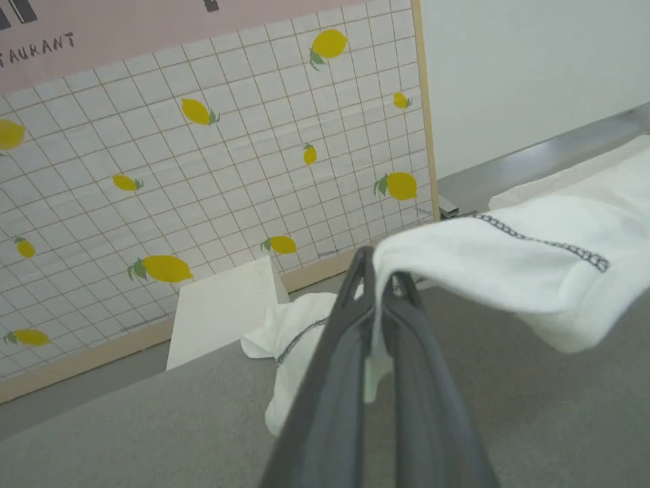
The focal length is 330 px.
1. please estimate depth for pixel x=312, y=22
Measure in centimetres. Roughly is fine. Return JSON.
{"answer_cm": 61}
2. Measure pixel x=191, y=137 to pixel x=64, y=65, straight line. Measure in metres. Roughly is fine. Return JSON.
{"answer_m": 0.22}
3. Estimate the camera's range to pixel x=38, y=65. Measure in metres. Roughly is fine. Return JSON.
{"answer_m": 0.56}
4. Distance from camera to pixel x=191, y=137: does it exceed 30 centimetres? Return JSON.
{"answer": true}
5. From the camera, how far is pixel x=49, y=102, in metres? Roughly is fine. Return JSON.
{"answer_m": 0.59}
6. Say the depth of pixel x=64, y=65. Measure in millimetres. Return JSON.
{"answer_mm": 566}
